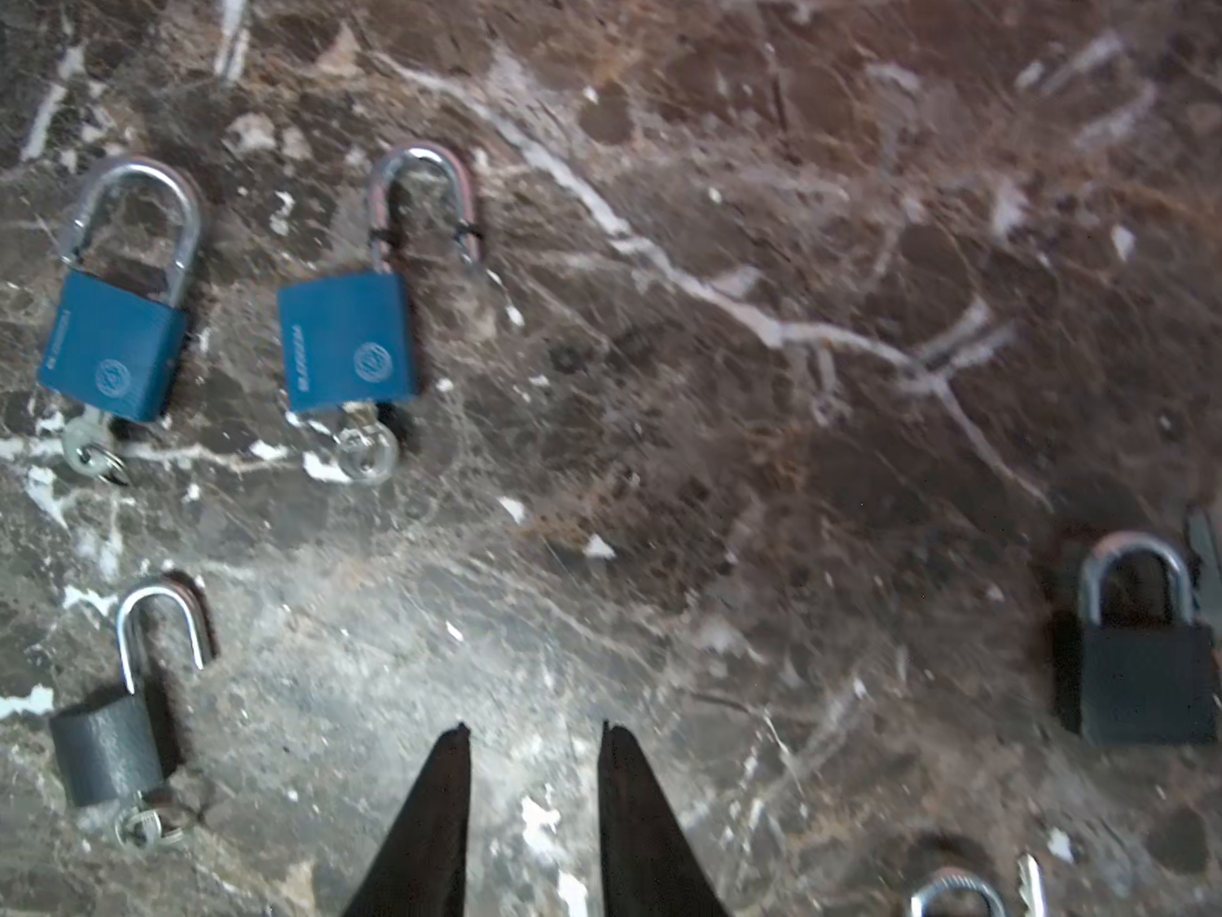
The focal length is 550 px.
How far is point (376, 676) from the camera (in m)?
0.17
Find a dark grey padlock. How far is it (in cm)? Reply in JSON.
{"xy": [1147, 670], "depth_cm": 14.0}
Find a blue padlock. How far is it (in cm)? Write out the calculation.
Location: (109, 361)
Endpoints: (92, 474), (144, 157)
Size in the image = √((144 - 92)² + (474 - 157)²) = 321 px
Physical size ≈ 9.1 cm
Depth = focal length × physical size / size in the image = 550 × 9.1 / 321 = 15.6 cm
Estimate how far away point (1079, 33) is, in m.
0.15
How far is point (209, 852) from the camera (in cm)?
17.8
